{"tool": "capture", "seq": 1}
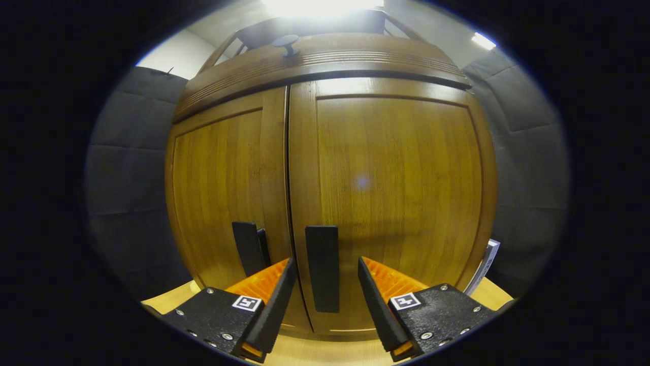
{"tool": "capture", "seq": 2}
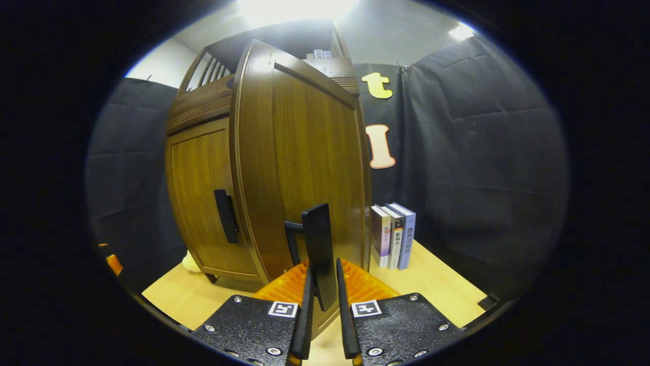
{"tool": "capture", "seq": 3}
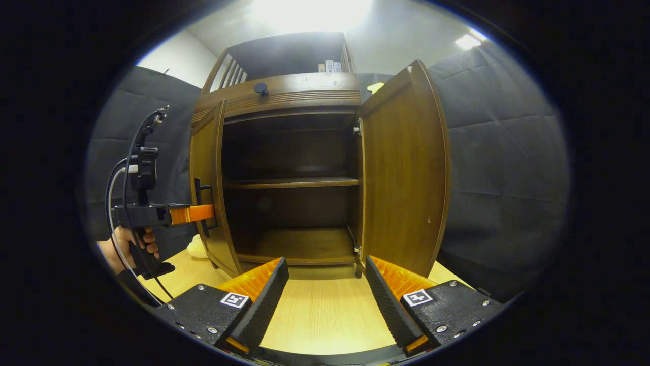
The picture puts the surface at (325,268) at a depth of 57cm.
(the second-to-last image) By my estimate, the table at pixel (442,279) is 35cm from the camera.
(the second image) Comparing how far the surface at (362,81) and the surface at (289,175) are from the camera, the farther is the surface at (362,81).
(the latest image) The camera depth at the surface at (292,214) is 79cm.
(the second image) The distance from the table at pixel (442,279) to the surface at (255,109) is 66cm.
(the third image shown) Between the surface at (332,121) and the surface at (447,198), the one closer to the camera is the surface at (447,198).
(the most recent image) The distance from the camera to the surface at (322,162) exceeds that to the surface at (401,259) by 51cm.
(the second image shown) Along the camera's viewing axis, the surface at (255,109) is 12cm out.
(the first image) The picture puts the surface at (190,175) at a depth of 19cm.
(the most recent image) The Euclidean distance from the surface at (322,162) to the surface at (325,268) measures 52cm.
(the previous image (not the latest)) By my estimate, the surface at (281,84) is 13cm from the camera.
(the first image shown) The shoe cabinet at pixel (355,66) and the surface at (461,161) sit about 19cm from each other.
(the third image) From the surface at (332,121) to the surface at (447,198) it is 48cm.
